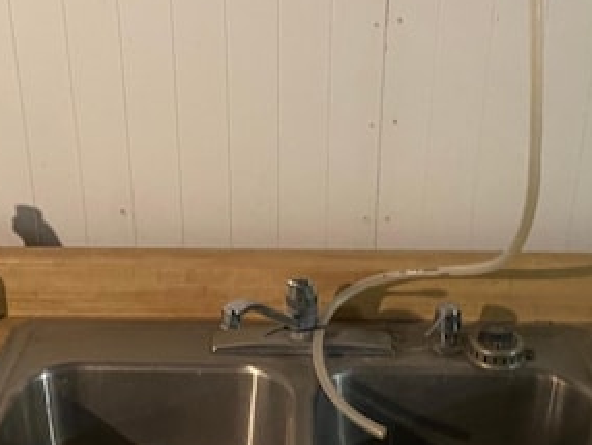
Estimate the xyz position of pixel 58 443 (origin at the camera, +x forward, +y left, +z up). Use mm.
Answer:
(1143, 282, -263)

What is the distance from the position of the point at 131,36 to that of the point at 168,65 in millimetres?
55

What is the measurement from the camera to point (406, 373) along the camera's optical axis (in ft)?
3.70

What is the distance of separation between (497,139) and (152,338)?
1.60ft

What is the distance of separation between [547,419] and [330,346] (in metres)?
0.26

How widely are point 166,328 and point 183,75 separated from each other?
12.2 inches

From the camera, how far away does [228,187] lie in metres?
1.23

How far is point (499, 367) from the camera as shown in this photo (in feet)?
3.66

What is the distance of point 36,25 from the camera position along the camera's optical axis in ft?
3.75

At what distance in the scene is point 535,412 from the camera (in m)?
1.14

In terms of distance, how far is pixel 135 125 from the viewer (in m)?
1.19

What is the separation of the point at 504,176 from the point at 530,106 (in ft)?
0.47

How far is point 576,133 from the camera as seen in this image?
1.20 m

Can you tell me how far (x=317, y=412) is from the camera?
107cm

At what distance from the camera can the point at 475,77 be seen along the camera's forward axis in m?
1.17

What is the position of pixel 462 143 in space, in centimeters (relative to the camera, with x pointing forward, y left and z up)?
(120, -20, 10)

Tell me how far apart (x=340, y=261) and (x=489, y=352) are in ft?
0.69

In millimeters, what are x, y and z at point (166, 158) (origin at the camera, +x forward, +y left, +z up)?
(1211, 162, 80)
